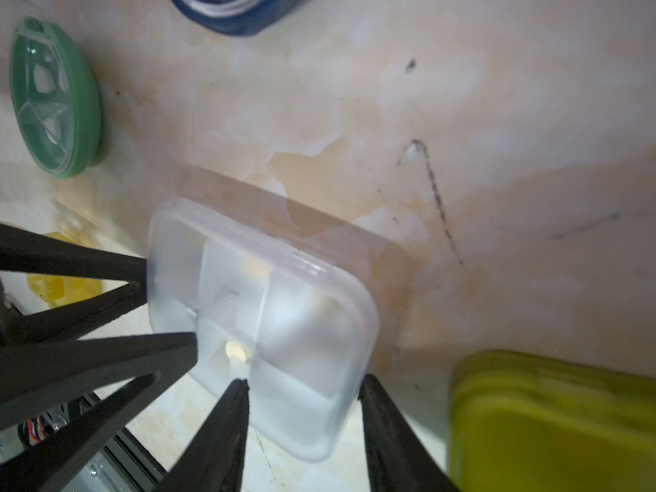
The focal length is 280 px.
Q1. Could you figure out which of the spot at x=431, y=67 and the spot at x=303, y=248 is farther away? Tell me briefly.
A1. the spot at x=303, y=248

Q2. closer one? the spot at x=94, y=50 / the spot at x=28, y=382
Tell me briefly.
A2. The spot at x=28, y=382, I think.

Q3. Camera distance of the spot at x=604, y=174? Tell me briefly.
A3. Close to 6.6 centimetres.

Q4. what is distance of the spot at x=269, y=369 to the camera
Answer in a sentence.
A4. That's 9.8 centimetres.

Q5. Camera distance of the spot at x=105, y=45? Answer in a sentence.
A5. Its depth is about 12.5 centimetres.

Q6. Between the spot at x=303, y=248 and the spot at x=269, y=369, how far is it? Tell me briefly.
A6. Looks like 4.2 centimetres.

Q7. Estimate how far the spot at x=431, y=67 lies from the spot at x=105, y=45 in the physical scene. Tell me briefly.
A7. Approximately 15.4 centimetres.

